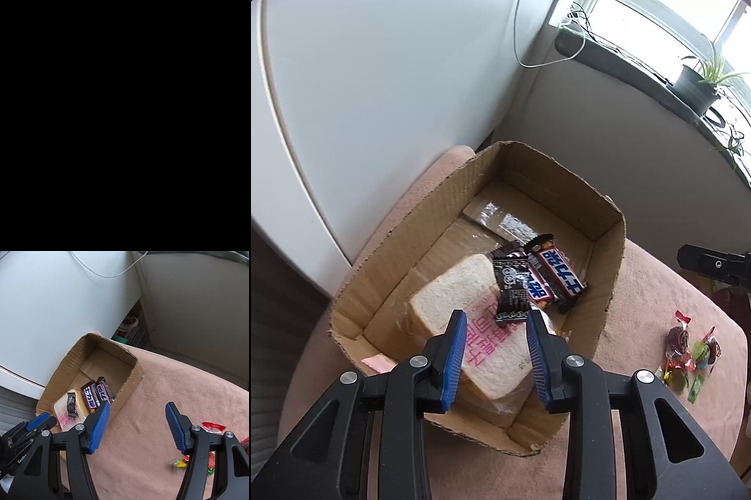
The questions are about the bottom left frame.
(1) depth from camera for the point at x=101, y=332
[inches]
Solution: about 17.4 in
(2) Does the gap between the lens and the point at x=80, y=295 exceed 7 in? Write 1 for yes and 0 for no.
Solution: 1
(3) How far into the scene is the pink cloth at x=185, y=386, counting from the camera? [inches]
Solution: about 8.6 in
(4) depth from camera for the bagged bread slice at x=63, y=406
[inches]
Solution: about 10.0 in
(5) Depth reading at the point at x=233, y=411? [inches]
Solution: about 6.4 in
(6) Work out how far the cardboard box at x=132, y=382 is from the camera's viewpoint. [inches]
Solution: about 8.6 in
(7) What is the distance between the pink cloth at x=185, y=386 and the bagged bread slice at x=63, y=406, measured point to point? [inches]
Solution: about 10.7 in
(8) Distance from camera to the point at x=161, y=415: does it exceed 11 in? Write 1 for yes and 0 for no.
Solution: 0
